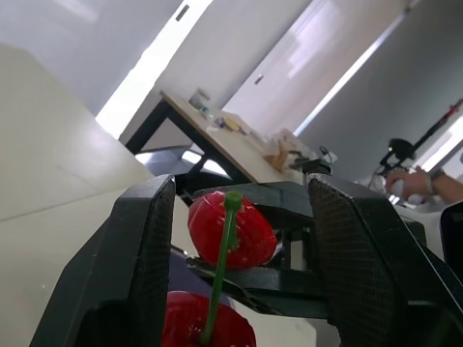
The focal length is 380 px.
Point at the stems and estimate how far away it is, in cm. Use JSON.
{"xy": [220, 265], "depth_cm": 10.3}
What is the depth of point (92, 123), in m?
0.719
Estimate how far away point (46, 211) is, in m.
0.418
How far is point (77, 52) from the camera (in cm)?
108.1
